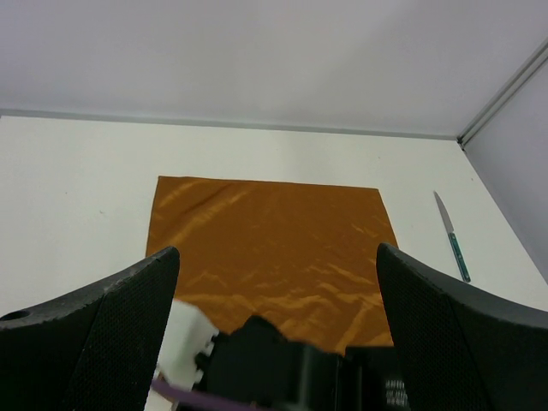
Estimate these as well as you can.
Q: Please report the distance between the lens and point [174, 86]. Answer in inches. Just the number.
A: 27.1
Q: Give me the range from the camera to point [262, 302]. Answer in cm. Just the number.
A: 55.3
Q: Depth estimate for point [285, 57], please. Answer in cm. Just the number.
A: 67.8
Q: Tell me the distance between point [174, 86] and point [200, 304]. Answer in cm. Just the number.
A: 44.3
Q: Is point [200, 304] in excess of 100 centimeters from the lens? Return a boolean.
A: false
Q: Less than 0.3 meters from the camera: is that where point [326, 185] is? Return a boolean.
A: false
